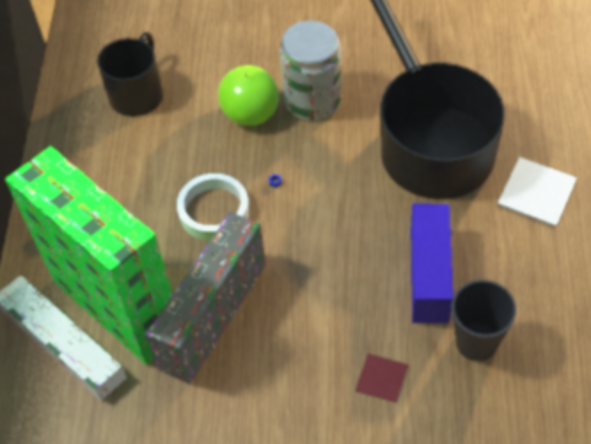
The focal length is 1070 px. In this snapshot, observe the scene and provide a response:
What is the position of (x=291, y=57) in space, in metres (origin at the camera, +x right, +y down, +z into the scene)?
(-0.004, -0.221, 1.453)

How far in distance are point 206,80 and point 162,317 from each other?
0.453 m

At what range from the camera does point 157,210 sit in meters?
1.479

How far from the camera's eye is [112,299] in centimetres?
124.4

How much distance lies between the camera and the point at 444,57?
5.276ft

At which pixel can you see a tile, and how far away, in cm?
(382,377), 132.6 cm

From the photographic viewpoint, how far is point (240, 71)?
4.947 ft

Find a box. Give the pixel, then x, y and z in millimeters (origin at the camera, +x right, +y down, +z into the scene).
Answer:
[208, 299], at (-101, 91, 1287)

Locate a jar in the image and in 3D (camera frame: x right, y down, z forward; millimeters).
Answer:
[311,70], at (22, -206, 1460)

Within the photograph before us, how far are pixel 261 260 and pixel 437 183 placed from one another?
256 mm

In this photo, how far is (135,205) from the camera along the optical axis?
4.875ft

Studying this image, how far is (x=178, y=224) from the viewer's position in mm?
1466

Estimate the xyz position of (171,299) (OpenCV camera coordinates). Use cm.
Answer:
(-14.4, 9.0, 128.9)

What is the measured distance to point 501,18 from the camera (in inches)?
64.87

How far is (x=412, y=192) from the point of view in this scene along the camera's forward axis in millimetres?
1473
